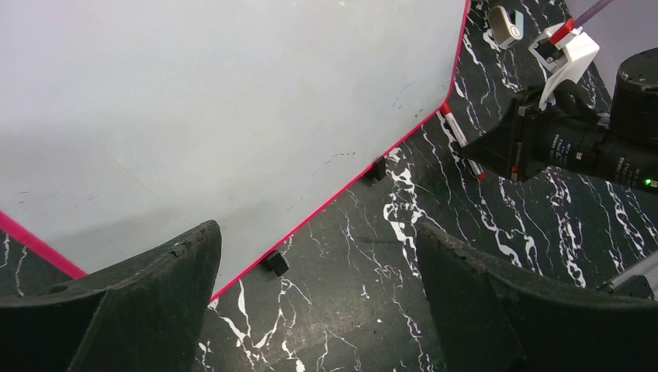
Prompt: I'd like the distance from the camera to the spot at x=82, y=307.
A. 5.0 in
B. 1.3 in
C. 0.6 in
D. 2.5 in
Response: D.

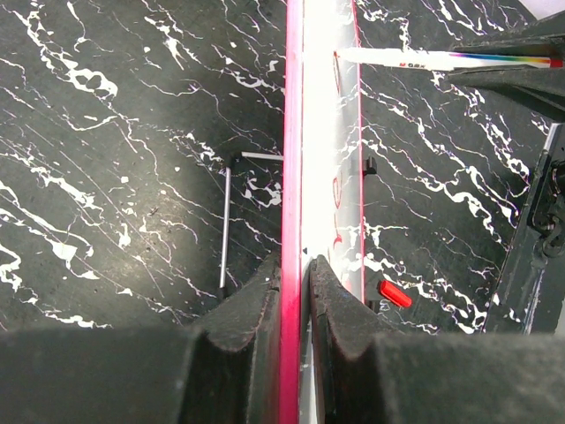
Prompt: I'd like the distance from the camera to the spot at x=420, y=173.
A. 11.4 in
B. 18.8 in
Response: B.

